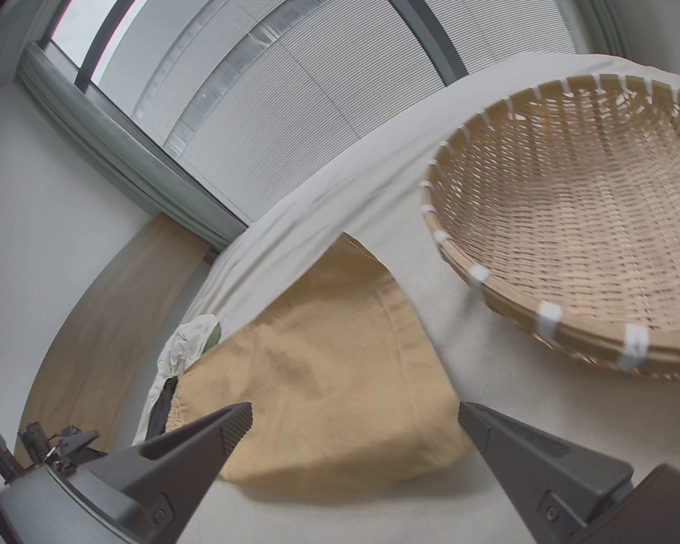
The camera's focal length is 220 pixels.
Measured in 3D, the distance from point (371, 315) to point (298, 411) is 11 centimetres.
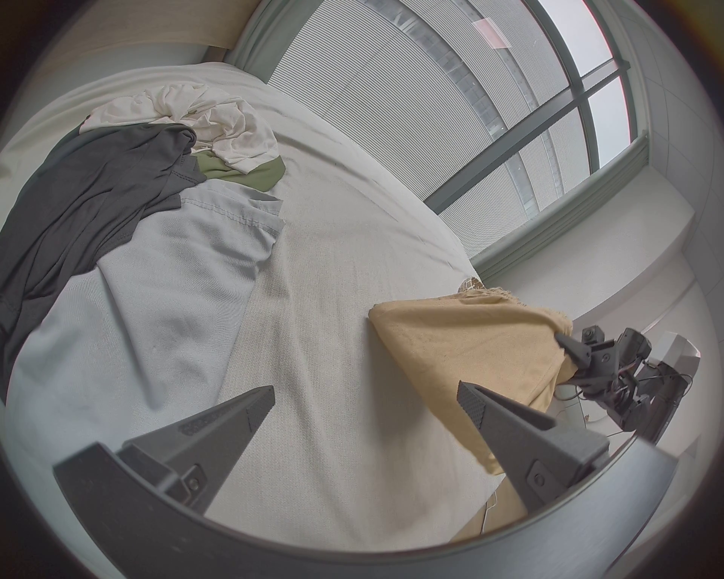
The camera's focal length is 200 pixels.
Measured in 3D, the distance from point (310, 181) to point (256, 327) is 32 centimetres.
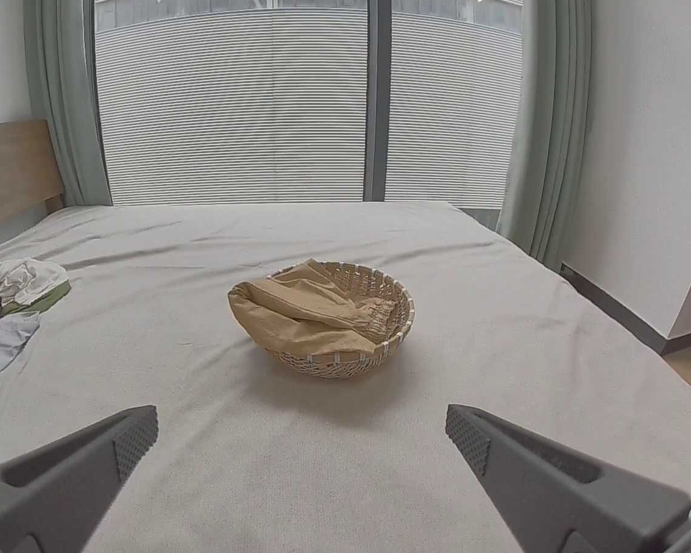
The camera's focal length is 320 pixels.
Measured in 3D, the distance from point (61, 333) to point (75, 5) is 149 centimetres.
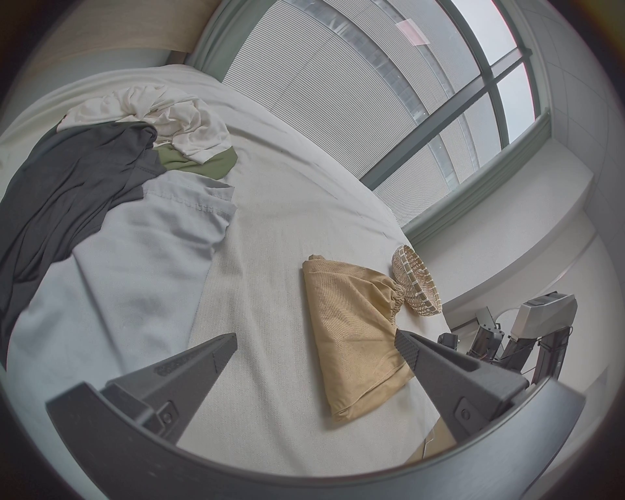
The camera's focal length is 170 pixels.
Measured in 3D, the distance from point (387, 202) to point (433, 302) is 119 centimetres.
